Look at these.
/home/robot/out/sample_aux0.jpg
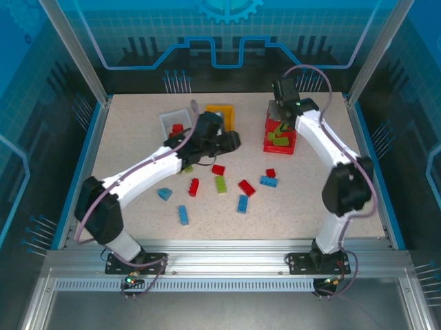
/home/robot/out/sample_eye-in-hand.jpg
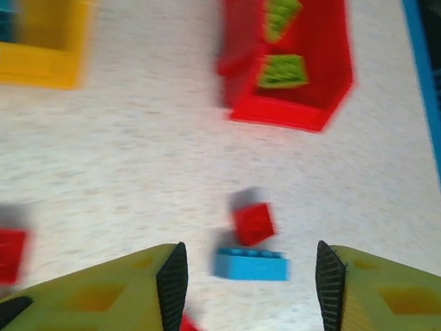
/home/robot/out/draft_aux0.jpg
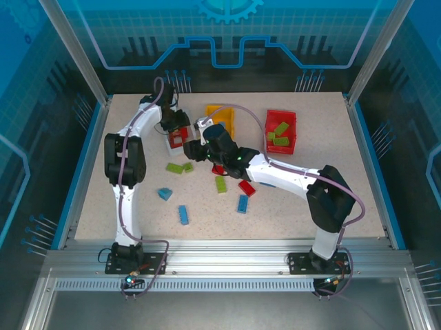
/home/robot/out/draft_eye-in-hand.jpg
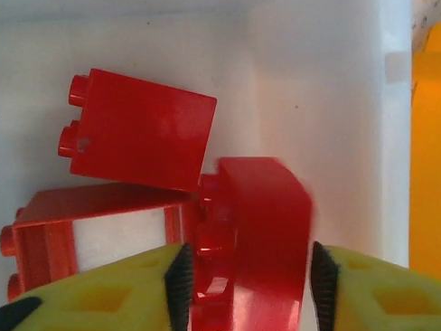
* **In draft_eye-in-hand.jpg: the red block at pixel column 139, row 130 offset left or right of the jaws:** Left by 35 mm.
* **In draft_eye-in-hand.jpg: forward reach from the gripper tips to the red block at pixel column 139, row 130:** 28 mm.
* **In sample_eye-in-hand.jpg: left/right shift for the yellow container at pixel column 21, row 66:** Left by 147 mm.
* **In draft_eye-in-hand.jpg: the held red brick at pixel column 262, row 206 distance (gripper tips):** 16 mm.
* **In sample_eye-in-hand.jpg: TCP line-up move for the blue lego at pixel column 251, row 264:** Left by 0 mm, then down by 160 mm.
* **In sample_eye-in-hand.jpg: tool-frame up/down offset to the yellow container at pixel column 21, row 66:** Up by 10 mm.
